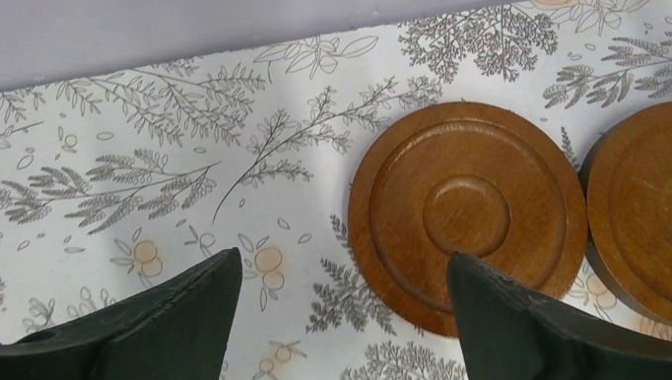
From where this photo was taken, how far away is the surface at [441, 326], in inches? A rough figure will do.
around 7 in
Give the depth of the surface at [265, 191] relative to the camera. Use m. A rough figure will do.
around 0.20 m
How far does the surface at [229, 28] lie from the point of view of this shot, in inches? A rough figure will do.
around 8 in
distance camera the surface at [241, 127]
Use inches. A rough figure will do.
around 8 in
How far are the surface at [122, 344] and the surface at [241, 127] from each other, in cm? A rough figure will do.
around 15 cm
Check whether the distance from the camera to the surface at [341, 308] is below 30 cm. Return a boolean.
true
